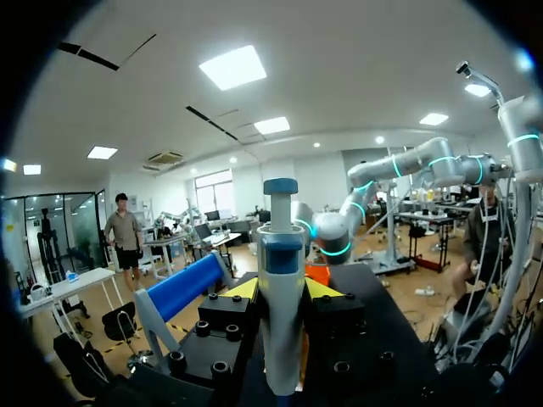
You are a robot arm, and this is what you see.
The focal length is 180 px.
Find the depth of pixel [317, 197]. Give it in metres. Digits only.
5.351
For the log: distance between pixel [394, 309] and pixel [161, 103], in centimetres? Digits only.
284.3
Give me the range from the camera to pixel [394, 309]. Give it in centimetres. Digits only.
44.3
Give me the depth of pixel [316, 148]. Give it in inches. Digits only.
192.2
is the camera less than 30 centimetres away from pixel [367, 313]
No
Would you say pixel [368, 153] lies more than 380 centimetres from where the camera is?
Yes
